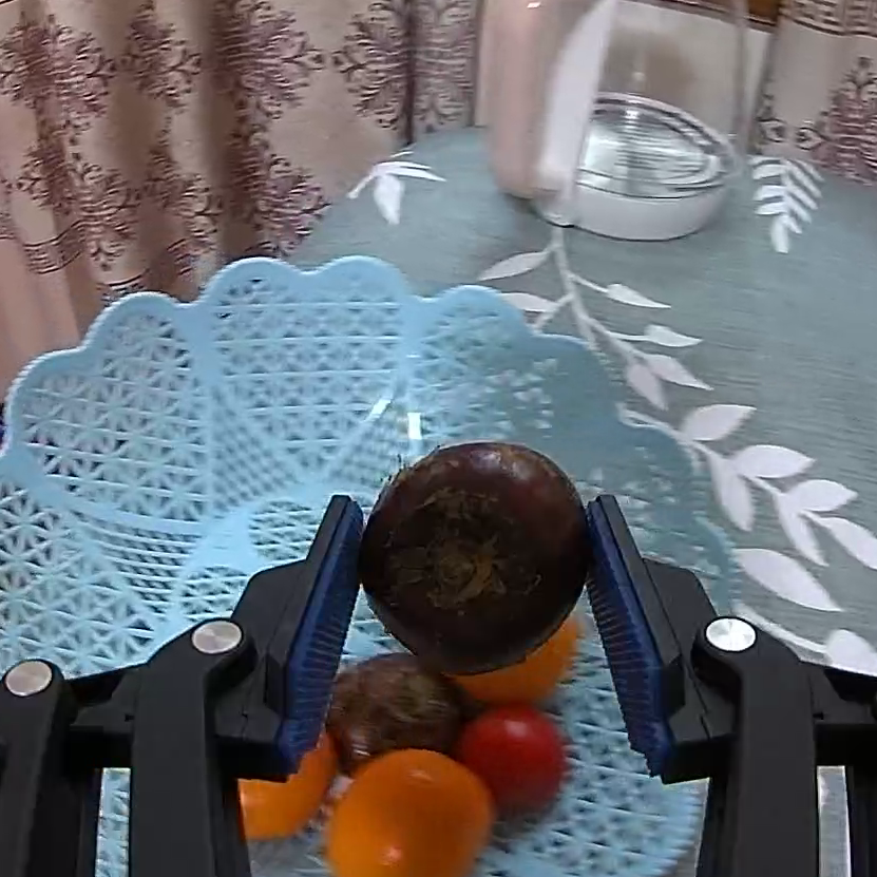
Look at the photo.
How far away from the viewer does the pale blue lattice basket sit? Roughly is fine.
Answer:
8in
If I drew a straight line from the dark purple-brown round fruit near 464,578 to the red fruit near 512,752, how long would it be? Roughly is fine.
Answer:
3in
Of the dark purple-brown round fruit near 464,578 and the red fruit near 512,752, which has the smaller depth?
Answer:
the dark purple-brown round fruit
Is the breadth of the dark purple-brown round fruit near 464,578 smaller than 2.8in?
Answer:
yes
